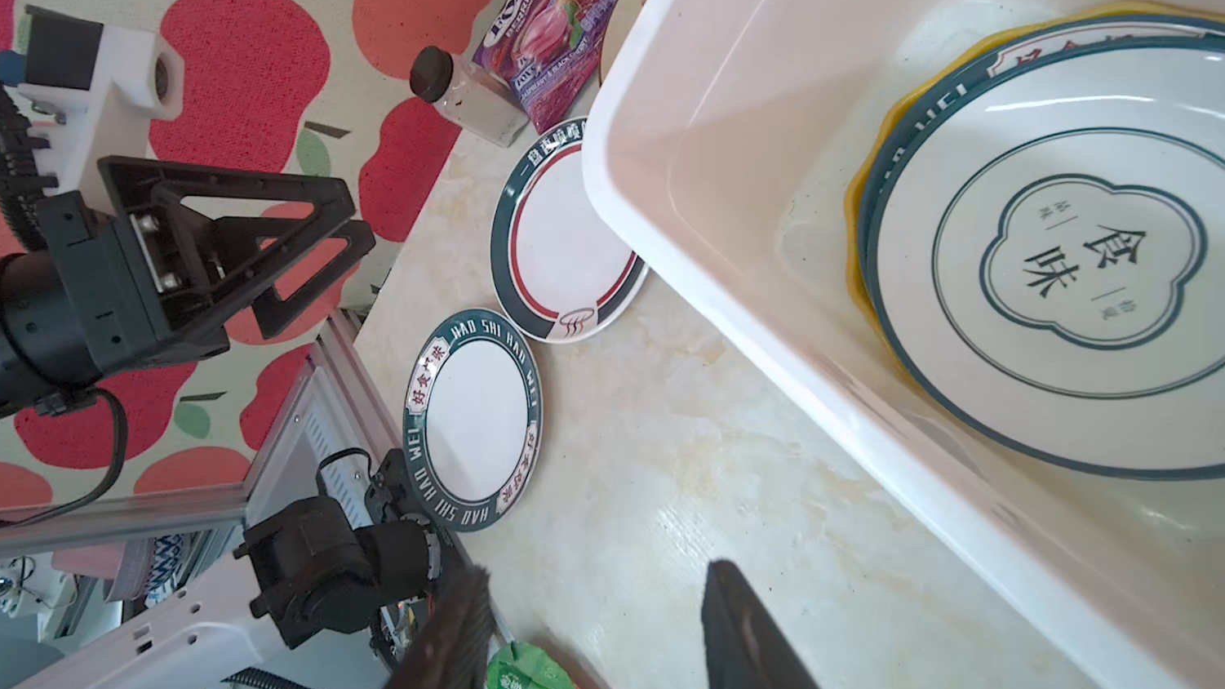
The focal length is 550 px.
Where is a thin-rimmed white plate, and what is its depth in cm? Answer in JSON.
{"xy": [1116, 269], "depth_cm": 24.0}
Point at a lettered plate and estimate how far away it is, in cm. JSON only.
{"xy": [565, 273], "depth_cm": 46.5}
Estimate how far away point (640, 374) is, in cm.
41.0
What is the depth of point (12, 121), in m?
0.197
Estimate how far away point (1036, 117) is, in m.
0.263
